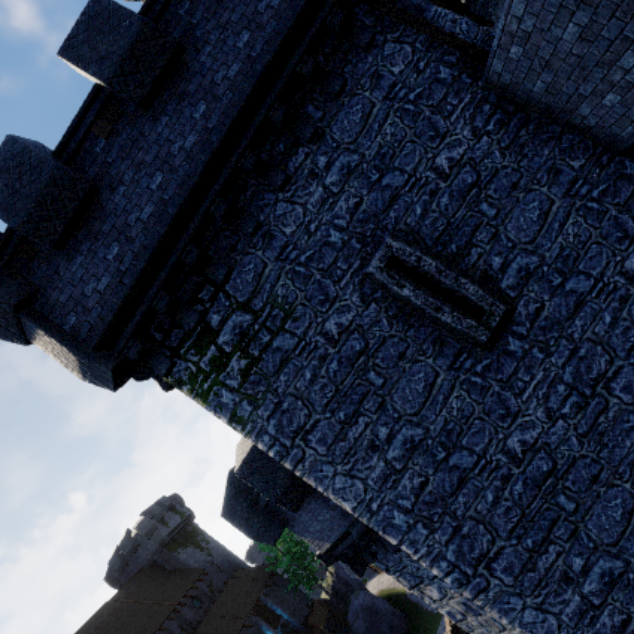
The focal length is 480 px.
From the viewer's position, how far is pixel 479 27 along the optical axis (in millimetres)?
7617

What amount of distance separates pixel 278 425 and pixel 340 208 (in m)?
4.03

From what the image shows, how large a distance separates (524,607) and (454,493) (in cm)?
202

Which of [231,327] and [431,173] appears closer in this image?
[431,173]

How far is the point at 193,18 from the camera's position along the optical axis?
27.5 feet

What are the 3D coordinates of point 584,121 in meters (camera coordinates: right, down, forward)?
(4.28, -3.13, 7.07)

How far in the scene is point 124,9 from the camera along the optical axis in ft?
26.5

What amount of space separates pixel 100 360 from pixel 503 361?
23.0 ft

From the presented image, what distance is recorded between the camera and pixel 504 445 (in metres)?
8.00

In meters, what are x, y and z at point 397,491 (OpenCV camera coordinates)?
(1.40, 2.89, 8.39)

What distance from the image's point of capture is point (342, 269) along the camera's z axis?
27.7ft

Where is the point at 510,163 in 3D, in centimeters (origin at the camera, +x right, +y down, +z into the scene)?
(336, -267, 780)

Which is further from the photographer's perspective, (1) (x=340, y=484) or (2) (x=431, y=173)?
(1) (x=340, y=484)

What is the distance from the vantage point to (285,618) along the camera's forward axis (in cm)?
4948

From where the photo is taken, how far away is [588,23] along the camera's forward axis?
200 inches

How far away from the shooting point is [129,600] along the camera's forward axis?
1910 inches

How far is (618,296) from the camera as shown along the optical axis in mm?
7547

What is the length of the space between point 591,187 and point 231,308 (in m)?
6.59

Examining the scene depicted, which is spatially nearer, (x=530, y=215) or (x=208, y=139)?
(x=530, y=215)

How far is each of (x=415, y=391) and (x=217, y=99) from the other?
625cm

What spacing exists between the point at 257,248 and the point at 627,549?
7.81 metres
